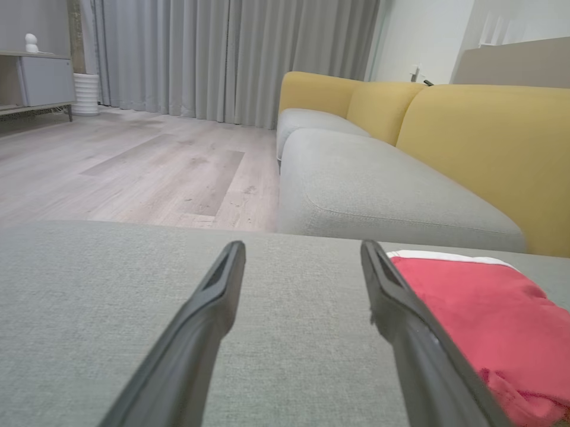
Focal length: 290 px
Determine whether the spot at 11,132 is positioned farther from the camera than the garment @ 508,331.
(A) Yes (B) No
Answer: (A) Yes
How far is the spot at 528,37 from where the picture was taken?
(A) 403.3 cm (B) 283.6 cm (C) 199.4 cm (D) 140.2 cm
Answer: (D) 140.2 cm
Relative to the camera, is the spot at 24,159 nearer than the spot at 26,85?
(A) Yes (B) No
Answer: (A) Yes
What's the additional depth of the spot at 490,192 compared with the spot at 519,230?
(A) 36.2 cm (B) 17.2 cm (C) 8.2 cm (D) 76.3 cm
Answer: (B) 17.2 cm
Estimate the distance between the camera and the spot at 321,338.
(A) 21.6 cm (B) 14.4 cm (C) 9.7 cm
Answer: (A) 21.6 cm
